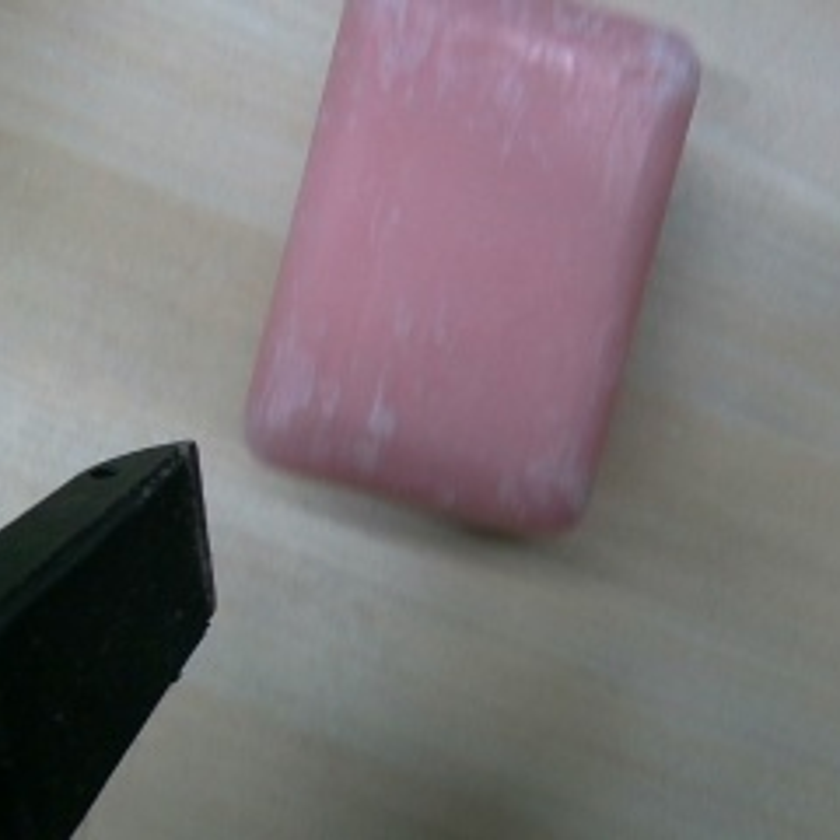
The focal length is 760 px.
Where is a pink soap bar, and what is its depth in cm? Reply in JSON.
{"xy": [509, 103], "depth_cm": 10.8}
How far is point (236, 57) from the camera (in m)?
0.135
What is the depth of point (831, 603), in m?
0.142
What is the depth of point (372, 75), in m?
0.108
